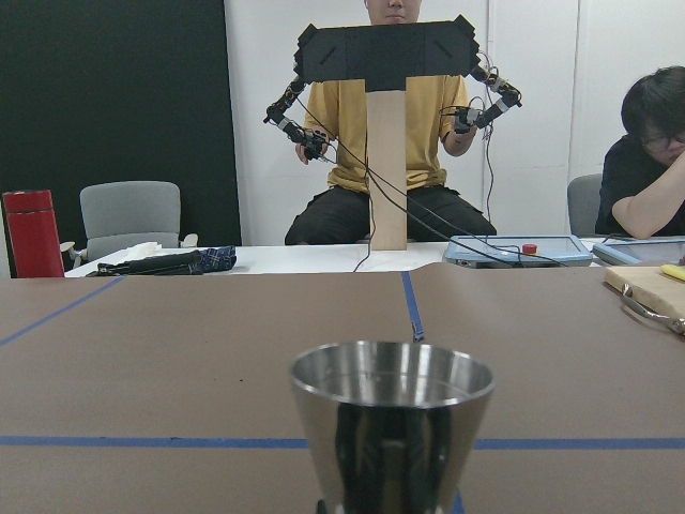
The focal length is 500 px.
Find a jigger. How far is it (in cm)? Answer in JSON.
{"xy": [391, 411], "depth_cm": 17.9}
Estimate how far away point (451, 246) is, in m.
1.164
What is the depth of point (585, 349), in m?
0.418
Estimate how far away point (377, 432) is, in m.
0.183
